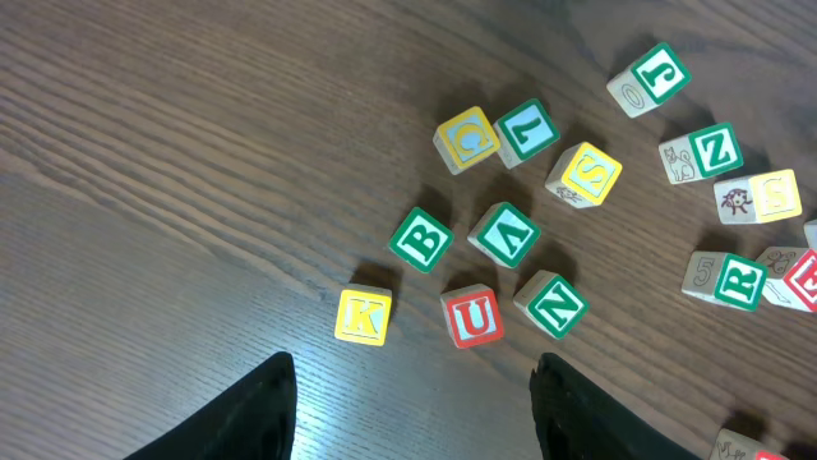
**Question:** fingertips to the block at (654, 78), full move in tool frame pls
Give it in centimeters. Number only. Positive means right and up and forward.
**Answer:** (+15.1, +4.4, +20.1)

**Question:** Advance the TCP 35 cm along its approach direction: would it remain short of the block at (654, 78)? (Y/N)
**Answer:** N

